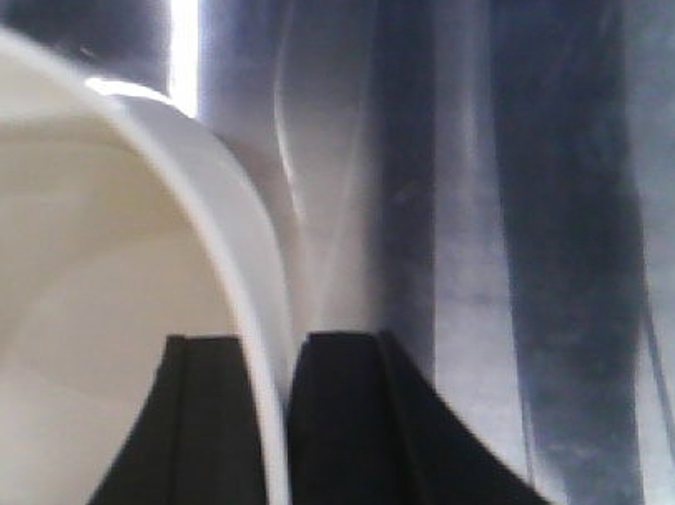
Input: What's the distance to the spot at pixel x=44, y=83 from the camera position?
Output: About 6.6 in
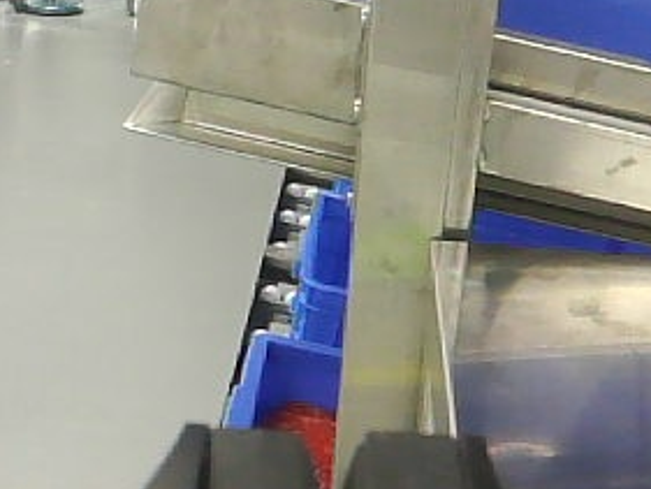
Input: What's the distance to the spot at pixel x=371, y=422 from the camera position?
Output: About 25.5 in
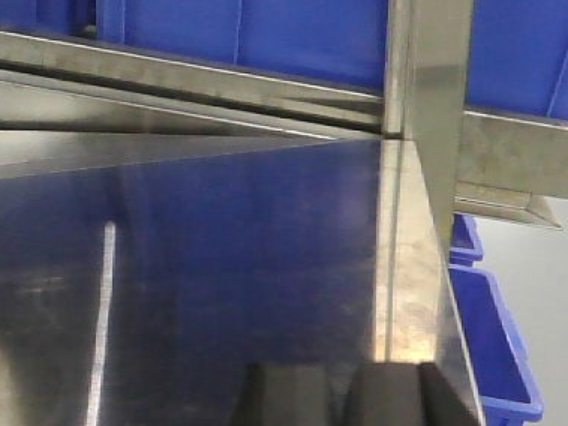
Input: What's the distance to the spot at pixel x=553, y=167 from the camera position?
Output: About 27.6 in
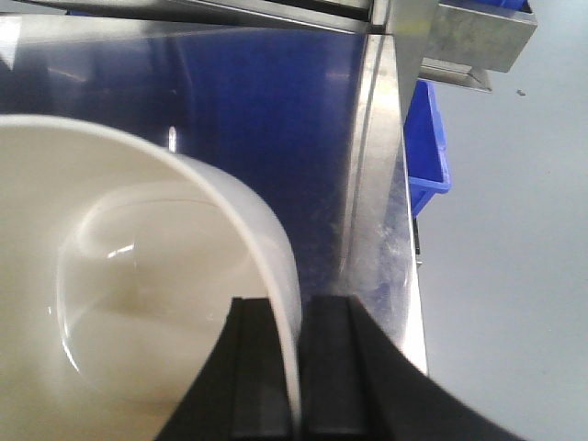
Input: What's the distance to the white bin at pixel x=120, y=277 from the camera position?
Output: About 6.9 in
